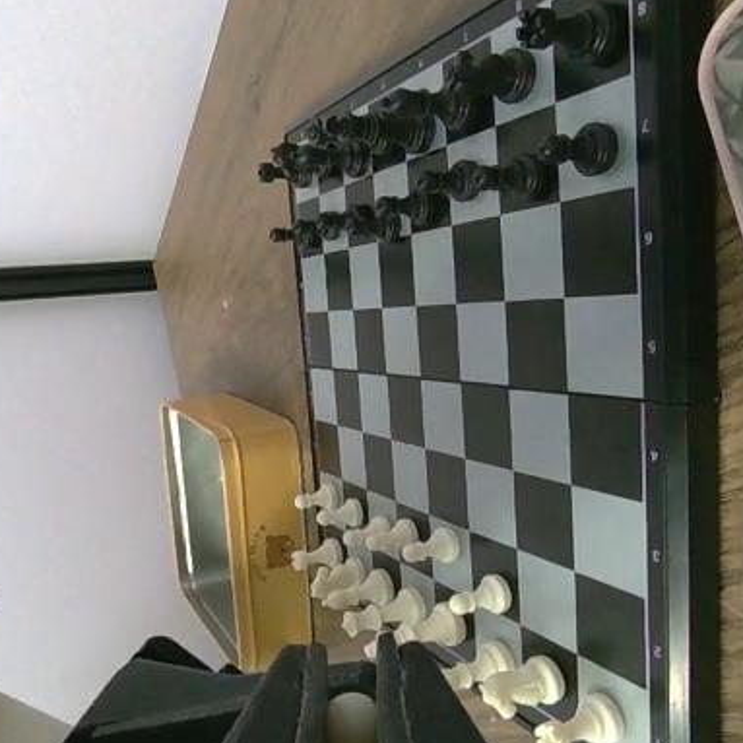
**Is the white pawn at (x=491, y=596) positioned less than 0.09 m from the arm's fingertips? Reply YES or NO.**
NO

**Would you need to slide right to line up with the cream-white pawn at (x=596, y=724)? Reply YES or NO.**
YES

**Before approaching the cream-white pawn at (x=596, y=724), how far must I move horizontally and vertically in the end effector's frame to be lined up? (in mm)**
85 mm to the right; 134 mm down

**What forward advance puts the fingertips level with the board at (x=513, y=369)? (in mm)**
Around 194 mm

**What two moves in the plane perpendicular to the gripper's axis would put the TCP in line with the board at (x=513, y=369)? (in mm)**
61 mm to the right; 34 mm down

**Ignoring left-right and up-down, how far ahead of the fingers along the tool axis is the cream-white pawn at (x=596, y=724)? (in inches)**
Around 4.6 in

